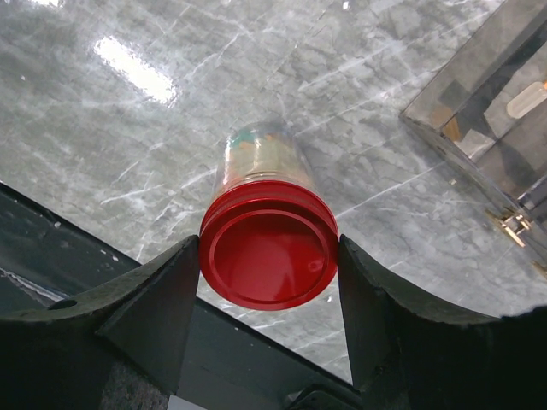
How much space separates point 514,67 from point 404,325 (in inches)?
10.20

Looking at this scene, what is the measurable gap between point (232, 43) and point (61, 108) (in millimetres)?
126

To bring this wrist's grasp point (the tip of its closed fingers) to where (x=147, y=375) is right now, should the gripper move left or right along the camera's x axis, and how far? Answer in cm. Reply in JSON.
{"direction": "left", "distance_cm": 3.0}

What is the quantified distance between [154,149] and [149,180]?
25 mm

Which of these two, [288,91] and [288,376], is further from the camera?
[288,376]

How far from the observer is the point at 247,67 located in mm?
229

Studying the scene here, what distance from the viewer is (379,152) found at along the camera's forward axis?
0.861ft

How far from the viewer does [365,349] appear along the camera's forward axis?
97 millimetres

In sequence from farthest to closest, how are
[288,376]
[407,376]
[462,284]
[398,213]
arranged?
1. [288,376]
2. [462,284]
3. [398,213]
4. [407,376]

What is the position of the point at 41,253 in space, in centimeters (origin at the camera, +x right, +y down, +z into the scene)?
(-19.6, 4.1, 27.4)

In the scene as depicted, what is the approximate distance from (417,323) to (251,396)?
0.371 meters

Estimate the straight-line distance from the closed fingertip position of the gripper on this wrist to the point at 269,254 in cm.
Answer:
0.5

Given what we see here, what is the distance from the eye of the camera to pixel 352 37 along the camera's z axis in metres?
0.225

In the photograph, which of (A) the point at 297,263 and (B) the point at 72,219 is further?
(B) the point at 72,219

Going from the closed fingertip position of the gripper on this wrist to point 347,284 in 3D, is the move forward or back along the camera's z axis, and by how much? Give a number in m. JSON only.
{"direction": "back", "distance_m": 0.026}

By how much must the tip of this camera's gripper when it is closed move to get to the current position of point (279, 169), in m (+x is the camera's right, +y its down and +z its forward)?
(0.005, -0.034, 0.009)

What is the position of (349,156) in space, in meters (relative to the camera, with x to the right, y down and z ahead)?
(0.055, -0.036, 0.262)

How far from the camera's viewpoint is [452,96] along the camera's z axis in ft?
0.696

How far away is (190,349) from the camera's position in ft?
1.093

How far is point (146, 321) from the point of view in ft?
0.289

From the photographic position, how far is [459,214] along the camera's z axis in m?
0.293

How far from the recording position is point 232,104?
239 mm

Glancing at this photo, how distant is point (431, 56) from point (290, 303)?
198 mm

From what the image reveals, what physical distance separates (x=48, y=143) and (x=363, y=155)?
0.234 metres

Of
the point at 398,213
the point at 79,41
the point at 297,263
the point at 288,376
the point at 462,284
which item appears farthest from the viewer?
the point at 288,376

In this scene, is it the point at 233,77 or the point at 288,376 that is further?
the point at 288,376

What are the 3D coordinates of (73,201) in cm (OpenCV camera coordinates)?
(-16.1, -0.2, 26.1)
